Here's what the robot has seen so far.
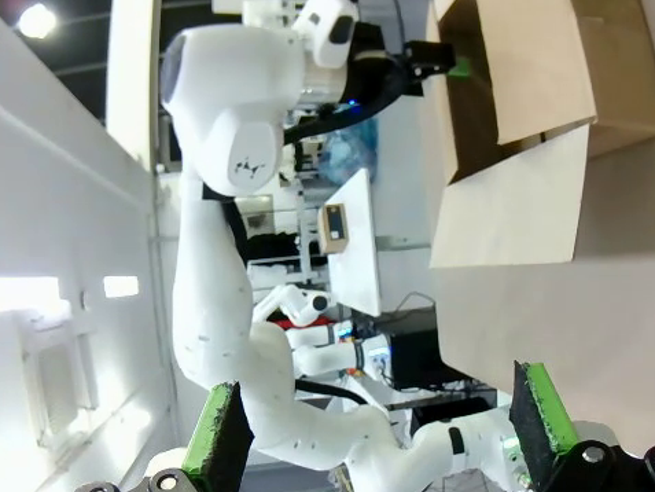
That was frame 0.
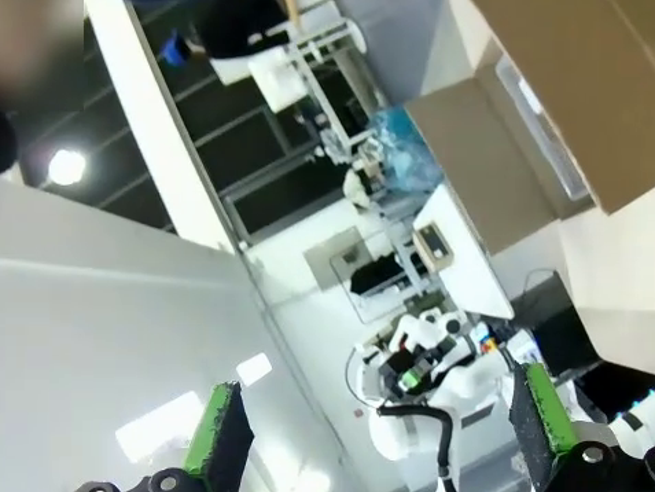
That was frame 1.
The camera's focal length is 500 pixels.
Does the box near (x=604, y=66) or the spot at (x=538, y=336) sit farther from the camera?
spot at (x=538, y=336)
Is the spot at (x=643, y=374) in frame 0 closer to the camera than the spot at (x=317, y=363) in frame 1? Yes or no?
Yes
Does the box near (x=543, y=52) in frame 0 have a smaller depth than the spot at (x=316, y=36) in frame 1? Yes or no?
Yes
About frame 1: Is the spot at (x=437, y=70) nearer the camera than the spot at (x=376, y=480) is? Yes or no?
Yes
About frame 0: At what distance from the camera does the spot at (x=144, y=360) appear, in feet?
14.7
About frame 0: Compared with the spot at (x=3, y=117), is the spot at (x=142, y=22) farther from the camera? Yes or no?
Yes
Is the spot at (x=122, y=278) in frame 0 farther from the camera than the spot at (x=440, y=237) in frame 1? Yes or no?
Yes
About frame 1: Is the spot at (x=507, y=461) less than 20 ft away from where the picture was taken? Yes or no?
Yes
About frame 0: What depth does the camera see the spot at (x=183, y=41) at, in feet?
1.4
